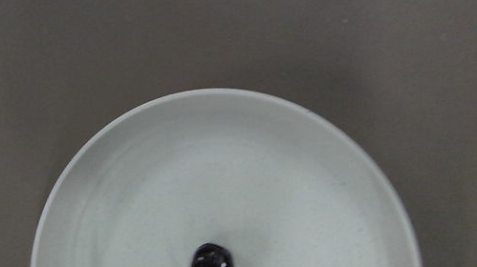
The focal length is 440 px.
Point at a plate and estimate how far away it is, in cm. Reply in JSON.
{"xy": [239, 170], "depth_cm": 24.8}
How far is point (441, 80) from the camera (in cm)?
24.0
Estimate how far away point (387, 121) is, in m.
0.242
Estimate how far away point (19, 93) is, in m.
0.275
